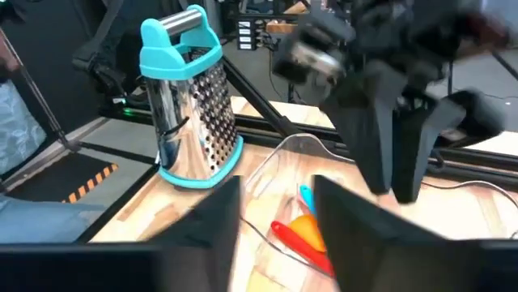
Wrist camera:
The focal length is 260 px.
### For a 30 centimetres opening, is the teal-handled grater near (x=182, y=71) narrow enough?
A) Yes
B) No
A

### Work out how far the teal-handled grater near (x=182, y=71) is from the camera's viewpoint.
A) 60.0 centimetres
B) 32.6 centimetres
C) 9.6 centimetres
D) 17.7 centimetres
B

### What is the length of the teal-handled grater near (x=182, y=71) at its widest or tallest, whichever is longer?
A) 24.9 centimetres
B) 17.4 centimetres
A

